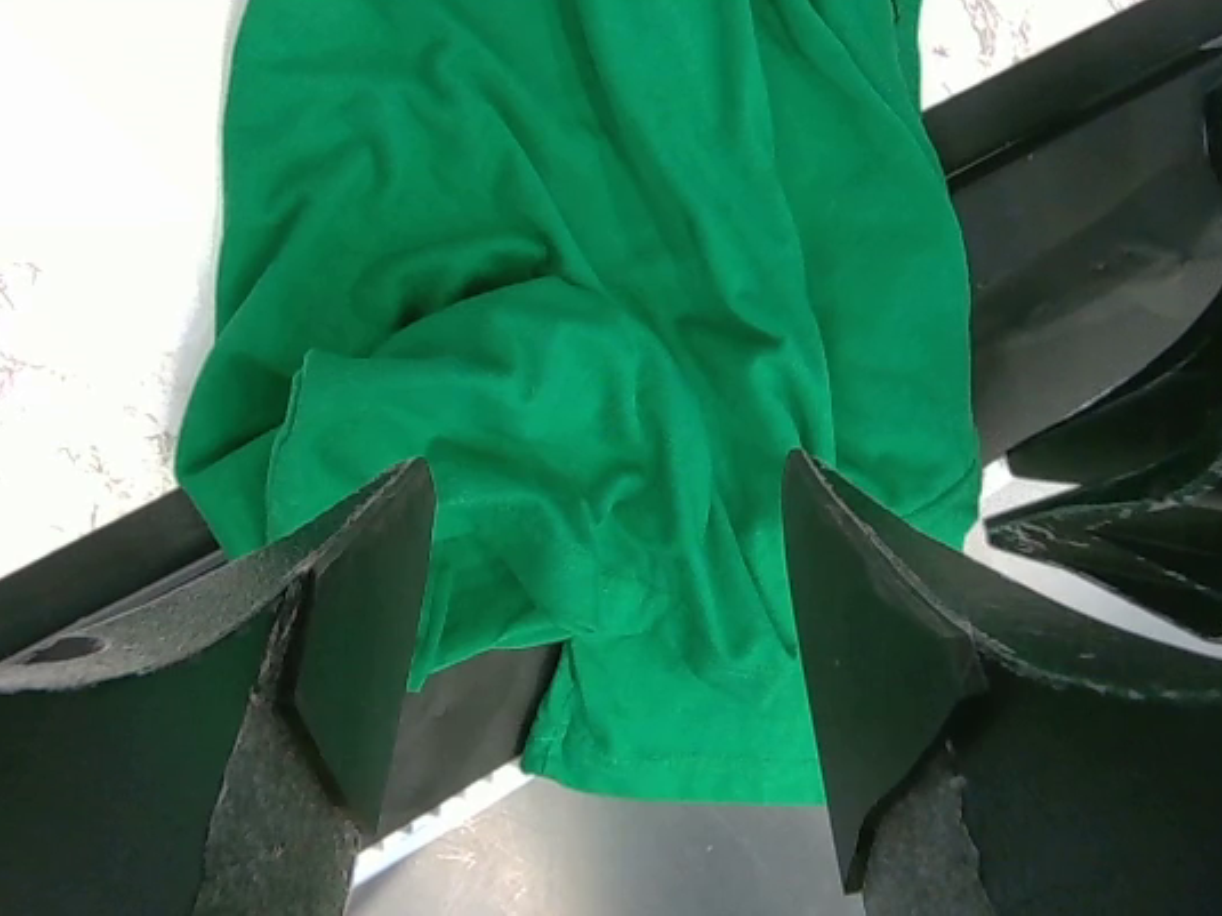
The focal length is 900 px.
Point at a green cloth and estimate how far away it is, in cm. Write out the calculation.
Location: (599, 231)
Edges: (216, 291), (969, 314)
Span in pixels = sqrt((969 - 216)^2 + (314 - 291)^2) = 753 px
Physical span ≈ 24.0 cm
Distance from the camera = focal length * physical span / span in pixels = 900 * 24.0 / 753 = 28.7 cm
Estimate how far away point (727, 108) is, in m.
0.273
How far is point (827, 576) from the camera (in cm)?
11.9
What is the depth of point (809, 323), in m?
0.288
